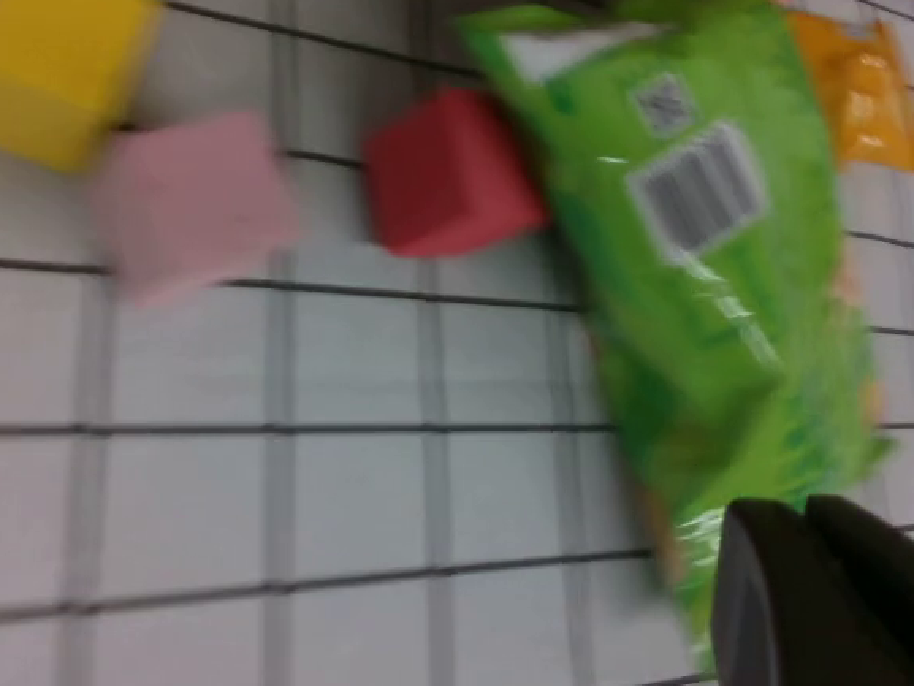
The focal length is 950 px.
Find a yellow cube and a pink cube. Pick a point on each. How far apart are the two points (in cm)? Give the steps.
Yellow cube: at (48, 41), depth ≈ 22.9 cm
Pink cube: at (192, 205), depth ≈ 23.5 cm
Gap in the image plane ≈ 5.0 cm
Depth gap = 23.5 − 22.9 = 0.6 cm
Straight-line distance = √(gap in the image plane² + depth gap²) = √(5.0² + 0.6²) = 5.0 cm
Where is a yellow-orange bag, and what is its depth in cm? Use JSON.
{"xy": [854, 60], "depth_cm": 39.9}
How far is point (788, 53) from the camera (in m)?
0.31
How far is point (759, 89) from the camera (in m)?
0.29
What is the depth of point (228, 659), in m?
0.25
